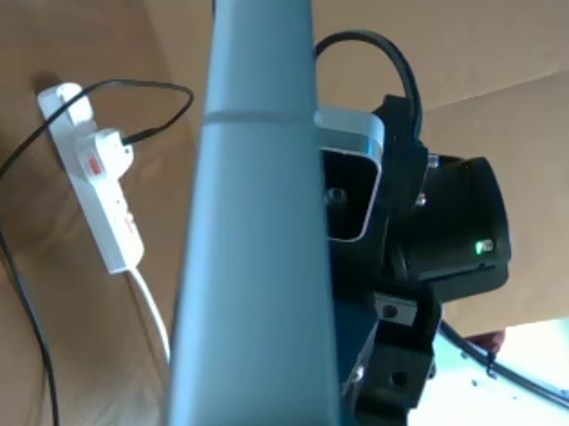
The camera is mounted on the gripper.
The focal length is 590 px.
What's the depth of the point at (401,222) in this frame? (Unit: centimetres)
29.0cm
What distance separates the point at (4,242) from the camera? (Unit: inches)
18.8in
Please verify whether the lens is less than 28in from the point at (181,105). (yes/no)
no
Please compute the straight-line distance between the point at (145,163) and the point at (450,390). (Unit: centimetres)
55.3cm
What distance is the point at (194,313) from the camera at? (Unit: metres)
0.070m
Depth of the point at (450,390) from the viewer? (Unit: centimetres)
36.5cm
